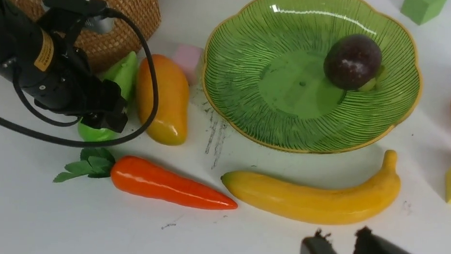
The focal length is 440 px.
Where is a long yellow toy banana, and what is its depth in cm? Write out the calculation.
Position in the image: (306, 204)
Edges: (248, 203), (400, 182)
Size in pixels = √((400 - 248)² + (203 - 182)²) = 153 px
Real size ≈ 15.3 cm
Distance from the camera = focal length × real size / size in pixels = 440 × 15.3 / 153 = 44.0 cm
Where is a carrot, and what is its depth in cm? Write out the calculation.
Position in the image: (140, 177)
Edges: (145, 196), (151, 162)
Size in pixels = √((151 - 145)² + (196 - 162)²) = 35 px
Real size ≈ 3.9 cm
Distance from the camera = focal length × real size / size in pixels = 440 × 3.9 / 35 = 49.0 cm
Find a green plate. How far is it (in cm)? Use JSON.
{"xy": [271, 93], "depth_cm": 55.2}
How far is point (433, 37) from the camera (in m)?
0.56
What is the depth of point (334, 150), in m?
0.47
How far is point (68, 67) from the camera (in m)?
0.43
